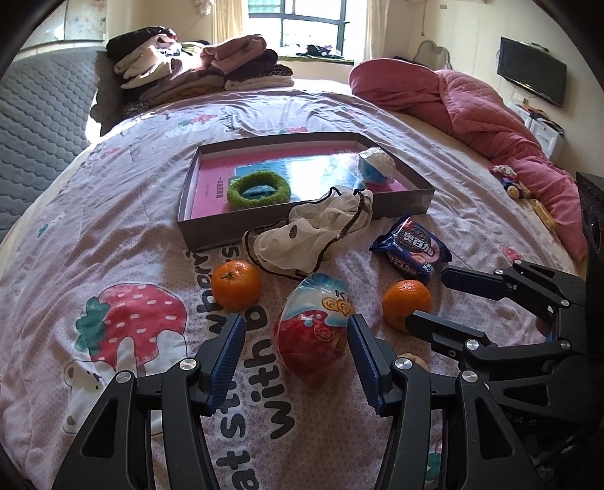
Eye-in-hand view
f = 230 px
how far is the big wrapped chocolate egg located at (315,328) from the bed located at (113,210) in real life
32.1 centimeters
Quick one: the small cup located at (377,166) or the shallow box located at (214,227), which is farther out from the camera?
the small cup
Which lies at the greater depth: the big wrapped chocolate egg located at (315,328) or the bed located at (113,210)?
the bed
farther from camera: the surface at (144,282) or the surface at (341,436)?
the surface at (144,282)
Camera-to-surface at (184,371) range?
7.0 centimeters
